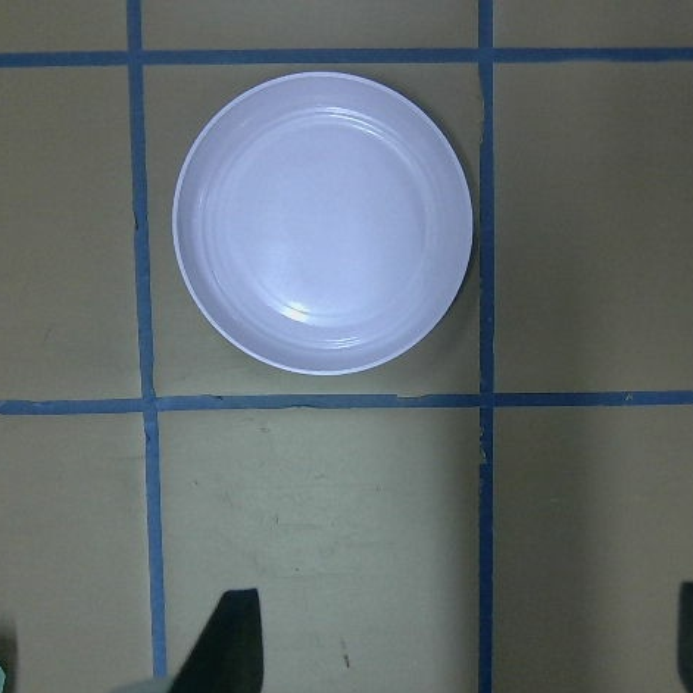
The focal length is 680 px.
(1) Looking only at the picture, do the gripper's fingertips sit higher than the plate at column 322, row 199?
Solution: No.
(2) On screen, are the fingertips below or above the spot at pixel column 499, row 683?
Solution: Above.
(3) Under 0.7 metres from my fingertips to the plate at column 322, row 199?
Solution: Yes.
